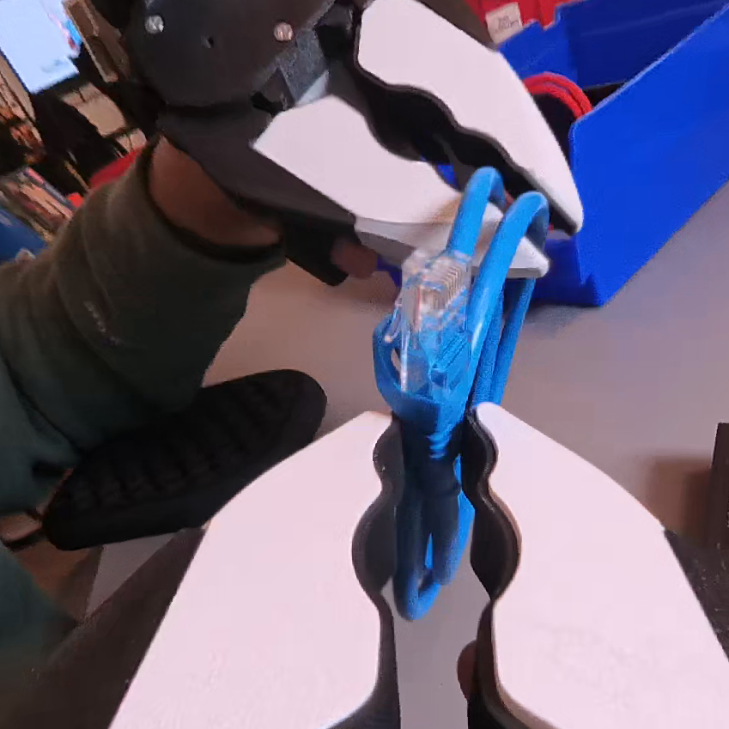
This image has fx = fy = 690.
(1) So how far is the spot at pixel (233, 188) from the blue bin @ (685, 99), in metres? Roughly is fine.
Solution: 0.29 metres or so.
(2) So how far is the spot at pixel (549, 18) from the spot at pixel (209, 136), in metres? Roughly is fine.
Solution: 0.75 metres or so.
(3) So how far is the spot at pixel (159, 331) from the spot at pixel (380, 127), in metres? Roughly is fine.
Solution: 0.20 metres or so.
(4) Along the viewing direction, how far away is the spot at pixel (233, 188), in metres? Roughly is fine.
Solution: 0.22 metres from the camera.
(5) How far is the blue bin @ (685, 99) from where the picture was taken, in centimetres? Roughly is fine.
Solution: Maybe 39 centimetres.
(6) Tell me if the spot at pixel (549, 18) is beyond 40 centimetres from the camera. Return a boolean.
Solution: True
